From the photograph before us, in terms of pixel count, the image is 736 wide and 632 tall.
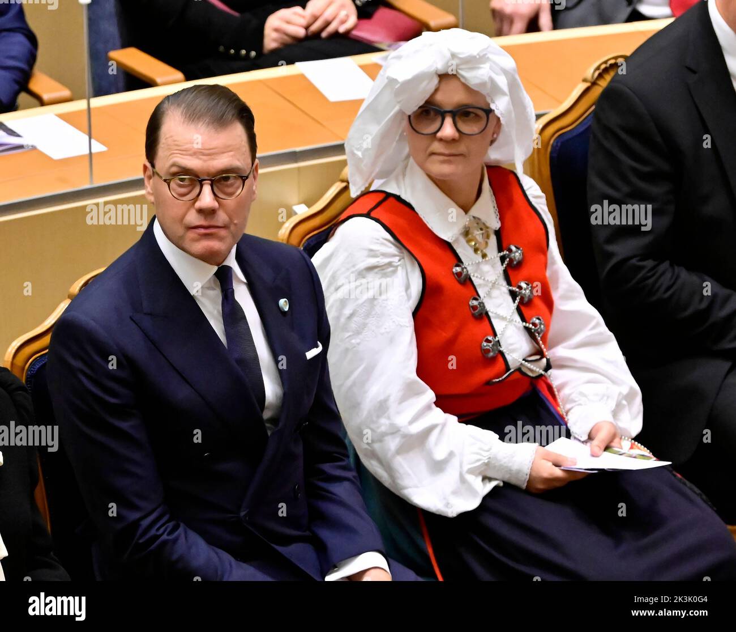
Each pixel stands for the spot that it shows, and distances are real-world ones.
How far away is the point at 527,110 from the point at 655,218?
0.61m

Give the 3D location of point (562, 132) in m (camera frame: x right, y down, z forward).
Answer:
(0.46, -0.44, 5.83)

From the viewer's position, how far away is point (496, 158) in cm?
494

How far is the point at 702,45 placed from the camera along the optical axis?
5.43m

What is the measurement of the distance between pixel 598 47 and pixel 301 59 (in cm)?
86

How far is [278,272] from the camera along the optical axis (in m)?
4.04

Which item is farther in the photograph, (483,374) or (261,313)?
(483,374)

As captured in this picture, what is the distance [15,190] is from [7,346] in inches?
13.4

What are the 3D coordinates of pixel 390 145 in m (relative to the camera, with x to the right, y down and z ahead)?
(0.04, -0.33, 4.75)

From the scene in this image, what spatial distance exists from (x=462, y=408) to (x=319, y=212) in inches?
22.4

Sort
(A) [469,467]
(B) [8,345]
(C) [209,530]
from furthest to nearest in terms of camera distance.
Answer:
(B) [8,345] > (A) [469,467] > (C) [209,530]

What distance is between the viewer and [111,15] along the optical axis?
22.3 feet

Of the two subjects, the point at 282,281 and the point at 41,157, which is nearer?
the point at 282,281

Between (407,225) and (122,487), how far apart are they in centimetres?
119

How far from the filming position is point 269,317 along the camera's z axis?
3928mm

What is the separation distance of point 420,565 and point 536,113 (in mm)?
1925

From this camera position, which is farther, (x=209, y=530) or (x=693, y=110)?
(x=693, y=110)

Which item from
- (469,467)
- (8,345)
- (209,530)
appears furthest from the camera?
(8,345)

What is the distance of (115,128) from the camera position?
5.92 m

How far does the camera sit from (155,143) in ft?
12.2

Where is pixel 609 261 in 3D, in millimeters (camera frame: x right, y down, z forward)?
(526, -120, 5340)

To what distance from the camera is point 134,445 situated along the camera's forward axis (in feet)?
11.8

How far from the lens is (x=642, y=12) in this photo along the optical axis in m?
7.50
